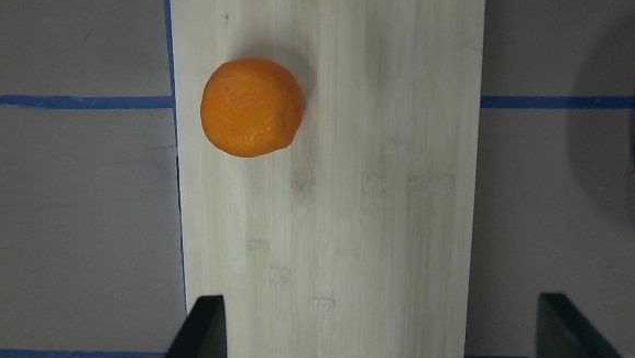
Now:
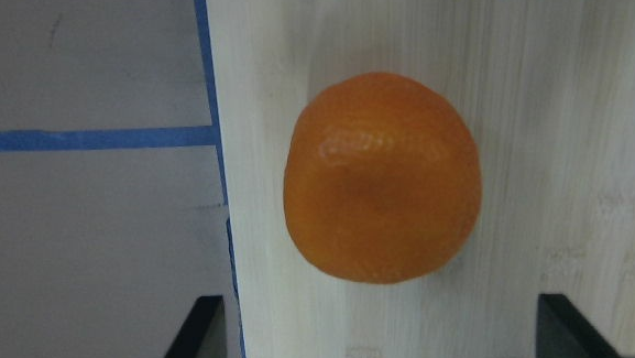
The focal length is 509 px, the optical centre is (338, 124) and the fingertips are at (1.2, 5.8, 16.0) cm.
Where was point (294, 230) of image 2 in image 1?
[204, 123]
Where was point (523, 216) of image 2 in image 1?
[347, 150]
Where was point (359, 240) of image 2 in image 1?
[234, 124]
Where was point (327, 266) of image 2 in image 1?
[219, 139]
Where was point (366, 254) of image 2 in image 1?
[237, 131]
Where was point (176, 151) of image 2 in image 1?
[149, 111]
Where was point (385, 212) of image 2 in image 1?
[246, 110]
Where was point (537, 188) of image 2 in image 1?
[353, 133]
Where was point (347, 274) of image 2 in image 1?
[228, 144]
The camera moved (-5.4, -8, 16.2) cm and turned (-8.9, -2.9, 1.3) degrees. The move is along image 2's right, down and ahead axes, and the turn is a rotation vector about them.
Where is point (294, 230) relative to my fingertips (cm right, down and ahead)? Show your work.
In image 1: (204, 123)
Lens distortion: small
Corrected for the turn = (204, 123) rotated by (8.9, 2.9, -1.3) degrees = (229, 47)
Shift in y = 47 - 230 = -183 px
Pixels from centre = 47 - 124 = -77 px
Depth = (focal length * move down - pixels from centre * move ahead) / shift = (509 * (-8) - (-77) * 16.2) / (-183) = (-4072 - (-1247.4)) / (-183) = -2824.6 / (-183) = 15.4 cm
Right of the camera = (x - centre x) * depth / focal length = (294 - 338) * 15.4 / 509 = -1.3 cm
Down from the camera = (y - centre y) * depth / focal length = (230 - 124) * 15.4 / 509 = 3.2 cm
Offset = (right, down, depth) - fingertips = (-1.3, 3.2, 15.4) - (1.2, 5.8, 16.0) = (-2.5, -2.6, -0.6) cm
If I closed now, would that point be between the fingertips? no
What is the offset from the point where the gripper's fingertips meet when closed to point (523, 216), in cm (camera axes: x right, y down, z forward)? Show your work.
In image 1: (347, 150)
Lens distortion: small
Corrected for the turn = (347, 150) rotated by (8.9, 2.9, -1.3) degrees = (373, 70)
Shift in x = 373 - 523 = -150 px
Pixels from centre = 373 - 338 = 35 px
Depth = (focal length * move right - pixels from centre * move ahead) / shift = (509 * (-5.4) - 35 * 16.2) / (-150) = (-2748.6 - 567) / (-150) = -3315.6 / (-150) = 22.1 cm
Right of the camera = (x - centre x) * depth / focal length = (523 - 338) * 22.1 / 509 = 8.0 cm
Down from the camera = (y - centre y) * depth / focal length = (216 - 124) * 22.1 / 509 = 4.0 cm
Offset = (right, down, depth) - fingertips = (8.0, 4.0, 22.1) - (1.2, 5.8, 16.0) = (6.8, -1.8, 6.1) cm
If I closed now, would that point be between the fingertips? no
